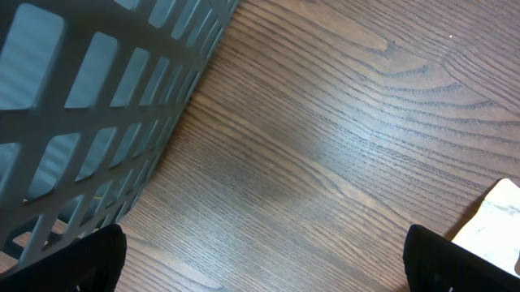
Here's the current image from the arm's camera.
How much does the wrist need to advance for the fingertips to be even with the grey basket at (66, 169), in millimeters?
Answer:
16 mm
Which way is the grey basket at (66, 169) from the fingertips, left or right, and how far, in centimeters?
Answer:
7.5 cm to the left
